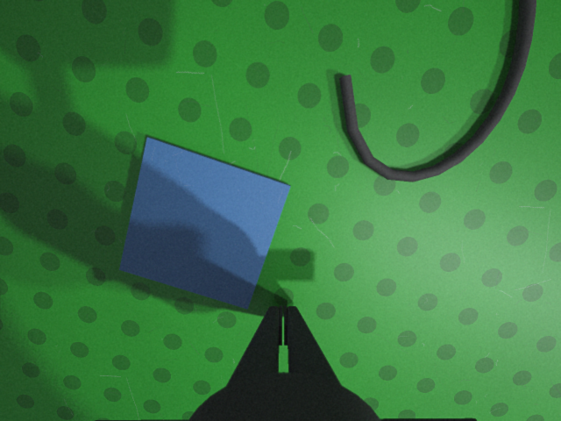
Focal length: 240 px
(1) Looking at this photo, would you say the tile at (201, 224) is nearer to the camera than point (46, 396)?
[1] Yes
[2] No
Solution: [1]
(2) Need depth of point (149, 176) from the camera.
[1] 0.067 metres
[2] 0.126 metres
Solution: [2]
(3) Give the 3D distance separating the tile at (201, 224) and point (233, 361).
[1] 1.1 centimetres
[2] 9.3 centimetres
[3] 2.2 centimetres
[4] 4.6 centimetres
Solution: [2]
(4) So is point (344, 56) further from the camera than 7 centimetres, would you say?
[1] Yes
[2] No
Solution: [1]
